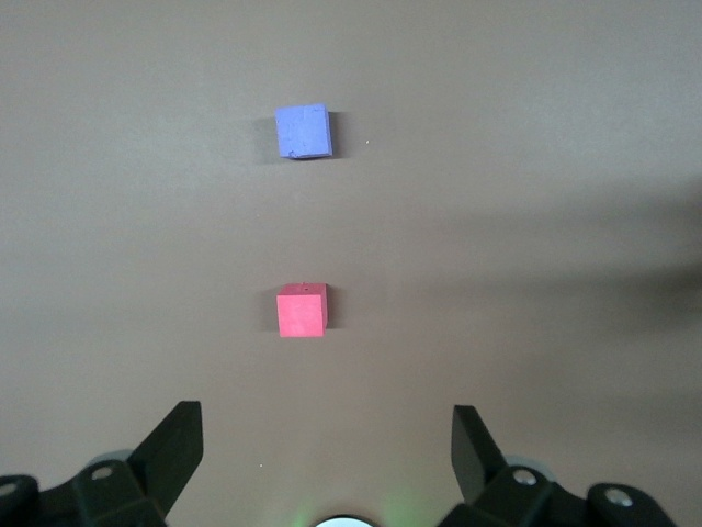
Prompt: Taking the gripper as zero, is the red-pink cube located at column 301, row 301's sideways error toward the camera's left or right?
A: left
B: right
Response: A

Prompt: Plotting raw top-origin pixel (x, y) centers on a standard y-up chart, which point sits nearer the chart's top, the purple-blue cube located at column 303, row 125 or the red-pink cube located at column 301, row 301?
A: the red-pink cube
B: the purple-blue cube
Response: A

